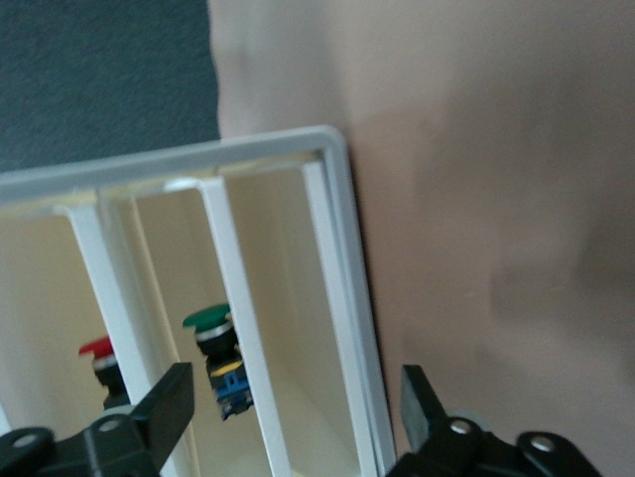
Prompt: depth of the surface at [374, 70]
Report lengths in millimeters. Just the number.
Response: 208

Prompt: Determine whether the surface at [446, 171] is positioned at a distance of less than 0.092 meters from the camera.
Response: No.

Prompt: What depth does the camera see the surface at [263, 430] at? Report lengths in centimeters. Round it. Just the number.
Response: 25

